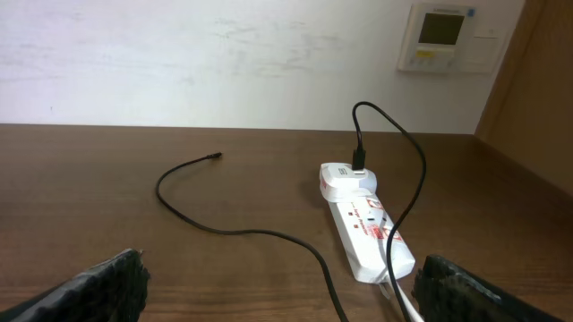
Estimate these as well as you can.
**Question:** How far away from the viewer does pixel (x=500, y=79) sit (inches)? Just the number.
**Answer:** 24.5

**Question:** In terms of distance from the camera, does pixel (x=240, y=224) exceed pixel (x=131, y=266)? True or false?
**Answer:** true

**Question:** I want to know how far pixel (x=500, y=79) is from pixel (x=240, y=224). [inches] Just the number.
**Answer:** 25.0

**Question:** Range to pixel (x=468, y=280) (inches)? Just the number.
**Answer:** 2.9

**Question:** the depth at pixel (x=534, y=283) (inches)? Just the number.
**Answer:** 12.4

